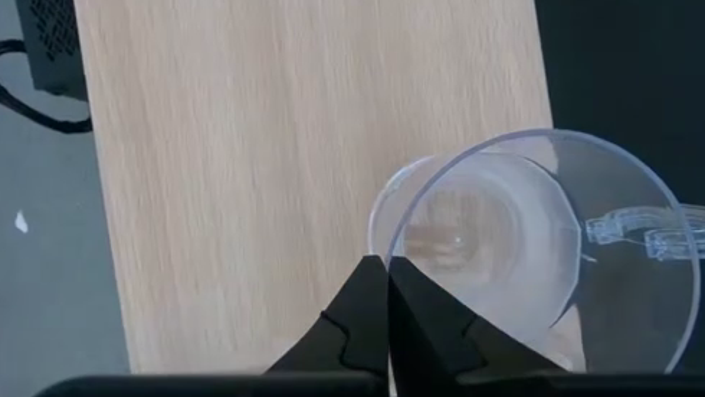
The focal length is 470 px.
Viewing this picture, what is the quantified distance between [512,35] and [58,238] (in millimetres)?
1406

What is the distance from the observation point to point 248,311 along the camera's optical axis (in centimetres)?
20.6

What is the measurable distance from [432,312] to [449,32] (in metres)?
0.150

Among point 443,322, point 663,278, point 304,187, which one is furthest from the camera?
point 304,187

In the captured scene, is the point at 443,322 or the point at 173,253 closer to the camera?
the point at 443,322

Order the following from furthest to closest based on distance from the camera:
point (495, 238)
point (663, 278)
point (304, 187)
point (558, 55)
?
point (558, 55)
point (304, 187)
point (495, 238)
point (663, 278)

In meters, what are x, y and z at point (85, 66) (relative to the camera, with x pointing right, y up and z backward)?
(-0.120, 0.059, -0.205)

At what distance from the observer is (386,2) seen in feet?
0.646

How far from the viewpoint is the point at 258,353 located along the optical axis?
206 mm

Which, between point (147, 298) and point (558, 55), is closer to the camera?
point (147, 298)

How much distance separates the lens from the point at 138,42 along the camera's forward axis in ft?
0.683

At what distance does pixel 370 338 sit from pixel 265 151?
5.86 inches

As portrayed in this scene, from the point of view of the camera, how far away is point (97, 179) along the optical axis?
4.106ft

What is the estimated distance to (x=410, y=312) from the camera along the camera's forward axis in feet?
0.252

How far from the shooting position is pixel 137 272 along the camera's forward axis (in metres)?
0.210

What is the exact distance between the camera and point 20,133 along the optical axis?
4.197 ft

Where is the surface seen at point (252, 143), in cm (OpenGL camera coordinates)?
(-4.4, 2.4, -20.5)

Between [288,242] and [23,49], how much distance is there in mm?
1259

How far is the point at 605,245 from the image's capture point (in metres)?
0.152

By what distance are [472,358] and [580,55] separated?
0.796 feet

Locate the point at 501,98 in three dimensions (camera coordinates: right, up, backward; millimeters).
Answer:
(61, 41, -192)

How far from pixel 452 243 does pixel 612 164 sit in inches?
2.44
